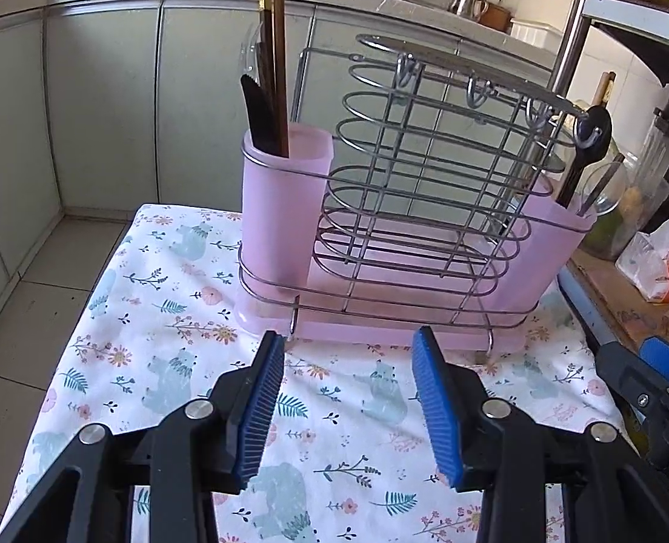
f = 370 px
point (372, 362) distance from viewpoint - 30.9 centimetres
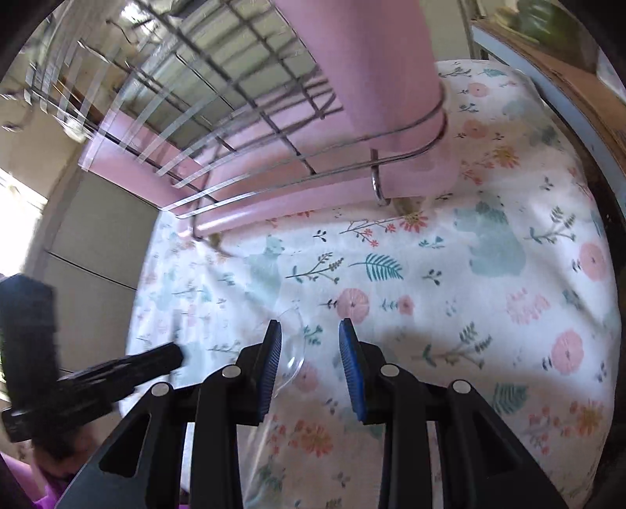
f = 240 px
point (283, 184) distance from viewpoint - 15.6 centimetres
